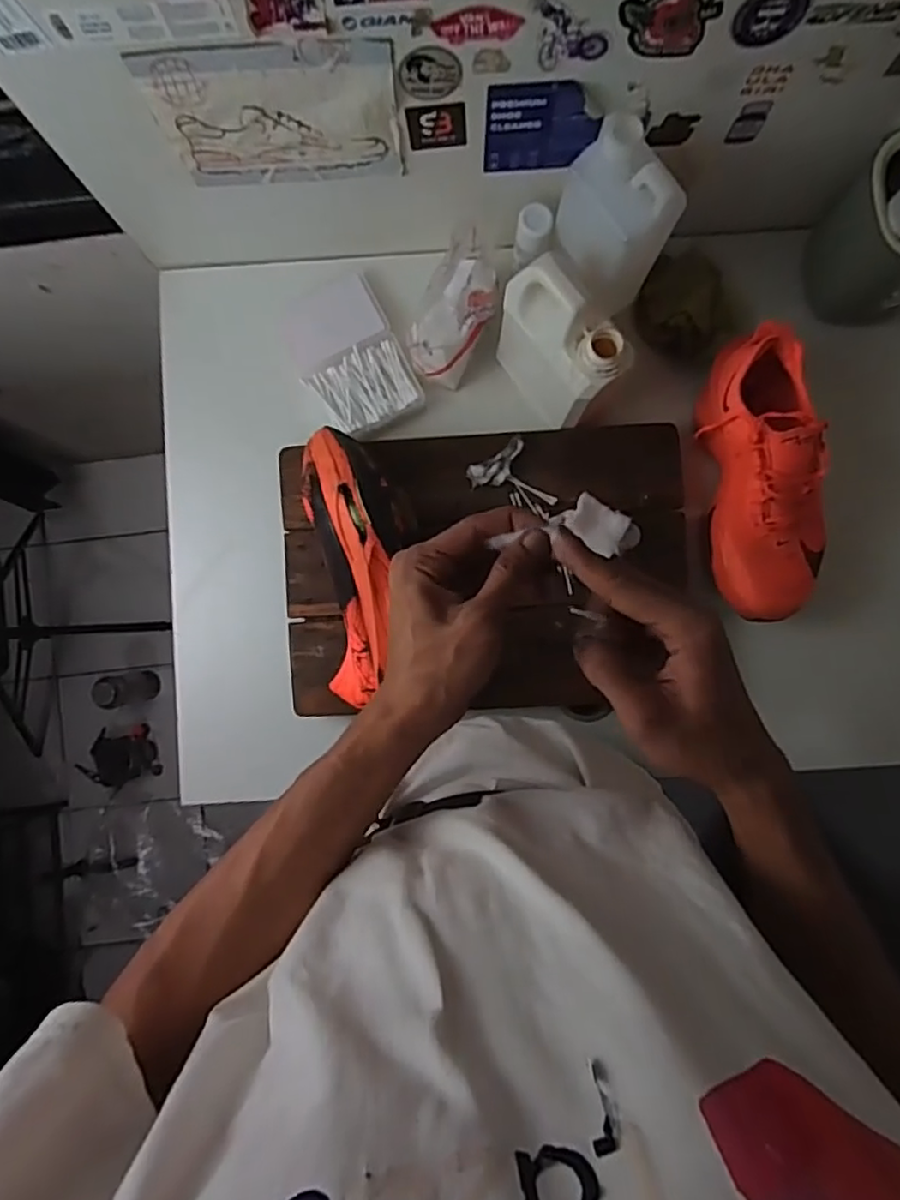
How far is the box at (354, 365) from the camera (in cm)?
71.0
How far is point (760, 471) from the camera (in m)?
0.607
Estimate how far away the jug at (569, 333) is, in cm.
62.9
